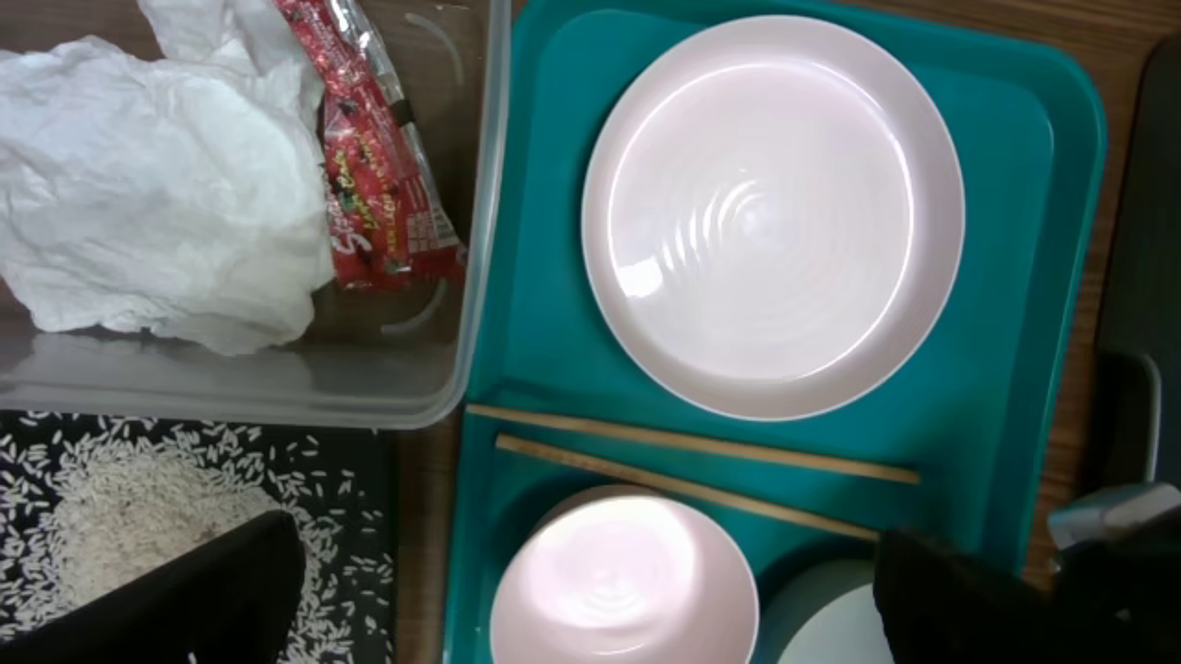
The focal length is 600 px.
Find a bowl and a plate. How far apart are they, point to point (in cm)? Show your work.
Bowl: at (624, 589), depth ≈ 30.7 cm
Plate: at (772, 194), depth ≈ 29.6 cm
Gap in the image plane ≈ 21.3 cm
Depth gap = 30.7 - 29.6 = 1.1 cm
Distance = sqrt(gap in the image plane^2 + depth gap^2) = sqrt(21.3^2 + 1.1^2) = 21.3 cm
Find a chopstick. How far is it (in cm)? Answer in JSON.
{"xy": [654, 436], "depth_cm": 30.0}
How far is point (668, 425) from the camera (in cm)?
30.6
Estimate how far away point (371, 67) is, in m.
0.241
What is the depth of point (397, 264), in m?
0.266
